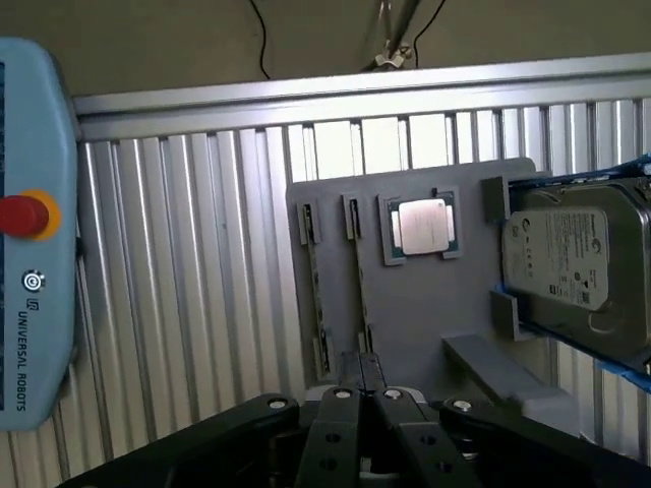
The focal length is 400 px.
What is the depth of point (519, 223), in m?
0.30
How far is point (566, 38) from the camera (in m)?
1.17
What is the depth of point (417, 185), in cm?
32.8
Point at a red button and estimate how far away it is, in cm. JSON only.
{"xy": [23, 214], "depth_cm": 27.1}
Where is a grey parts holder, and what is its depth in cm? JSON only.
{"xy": [364, 302], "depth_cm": 32.8}
